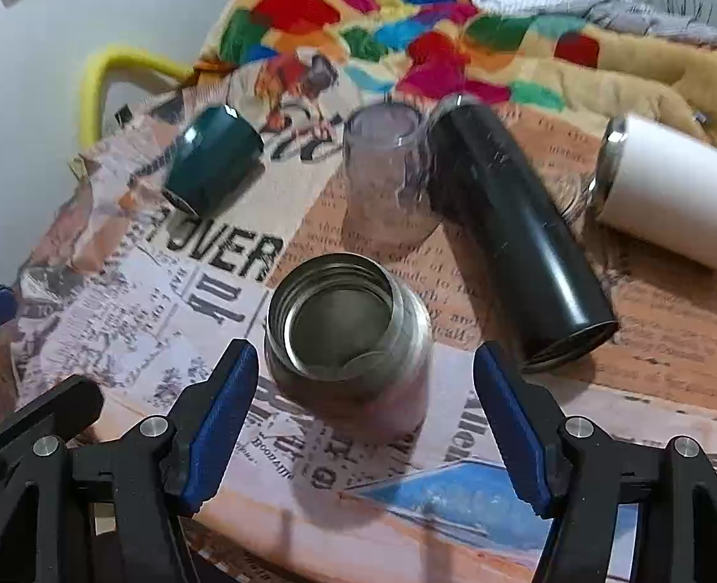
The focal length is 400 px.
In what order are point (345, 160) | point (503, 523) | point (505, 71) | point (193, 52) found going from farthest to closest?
point (193, 52), point (505, 71), point (345, 160), point (503, 523)

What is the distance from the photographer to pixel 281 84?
0.51 meters

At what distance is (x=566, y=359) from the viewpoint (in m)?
0.22

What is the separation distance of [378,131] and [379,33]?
598 mm

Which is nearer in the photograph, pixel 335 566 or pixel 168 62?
pixel 335 566

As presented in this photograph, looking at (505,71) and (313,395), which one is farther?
(505,71)

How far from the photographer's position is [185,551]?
0.05 m

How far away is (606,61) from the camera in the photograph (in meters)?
0.48

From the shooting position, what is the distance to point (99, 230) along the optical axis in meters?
0.46

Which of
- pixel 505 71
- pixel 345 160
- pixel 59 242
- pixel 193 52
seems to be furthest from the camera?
pixel 193 52

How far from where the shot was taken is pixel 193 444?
0.237 ft

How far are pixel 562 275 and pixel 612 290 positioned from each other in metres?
0.09

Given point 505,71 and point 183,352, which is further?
point 505,71

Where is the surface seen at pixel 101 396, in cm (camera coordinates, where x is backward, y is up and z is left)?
(-10.6, -3.6, 8.3)

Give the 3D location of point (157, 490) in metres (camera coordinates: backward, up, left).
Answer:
(-0.059, -0.037, 0.036)

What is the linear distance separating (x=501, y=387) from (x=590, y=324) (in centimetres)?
11.1

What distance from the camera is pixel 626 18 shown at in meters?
0.46

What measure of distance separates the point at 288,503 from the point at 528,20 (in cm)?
80.6

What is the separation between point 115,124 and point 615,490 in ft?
5.09

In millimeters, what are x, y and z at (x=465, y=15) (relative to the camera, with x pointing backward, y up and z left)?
(-625, 540, -215)

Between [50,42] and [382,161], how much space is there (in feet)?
4.19

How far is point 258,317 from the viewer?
0.899 feet

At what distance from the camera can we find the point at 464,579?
170 millimetres
